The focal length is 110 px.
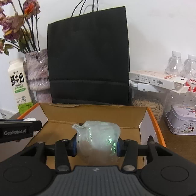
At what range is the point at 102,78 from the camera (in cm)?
29.2

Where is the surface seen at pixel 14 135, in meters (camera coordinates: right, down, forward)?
(-0.096, 0.041, 0.097)

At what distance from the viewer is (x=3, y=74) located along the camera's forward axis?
614 mm

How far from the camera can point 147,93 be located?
0.924 feet

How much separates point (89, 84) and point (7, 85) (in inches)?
28.84

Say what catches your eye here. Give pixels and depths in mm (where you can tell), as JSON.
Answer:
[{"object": "grain jar", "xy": [147, 102], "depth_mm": 289}, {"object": "crumpled clear plastic bag", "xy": [96, 137]}, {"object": "tin", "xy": [184, 120], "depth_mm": 230}]

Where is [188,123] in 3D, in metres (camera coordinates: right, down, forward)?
(0.247, 0.061, 0.228)

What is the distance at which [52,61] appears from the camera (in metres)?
0.32

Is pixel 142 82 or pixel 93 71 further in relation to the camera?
pixel 93 71

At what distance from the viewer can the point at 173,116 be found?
10.38 inches

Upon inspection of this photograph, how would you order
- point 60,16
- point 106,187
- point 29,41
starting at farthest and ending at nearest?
point 60,16 > point 29,41 > point 106,187

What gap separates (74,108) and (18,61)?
316 mm

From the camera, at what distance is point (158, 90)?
0.823ft

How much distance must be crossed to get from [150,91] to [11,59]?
779 millimetres

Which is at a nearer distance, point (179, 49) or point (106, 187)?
point (106, 187)

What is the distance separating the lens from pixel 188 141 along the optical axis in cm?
21.7

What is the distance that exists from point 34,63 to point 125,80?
30.0 centimetres

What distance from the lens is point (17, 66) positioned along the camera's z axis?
33.7cm
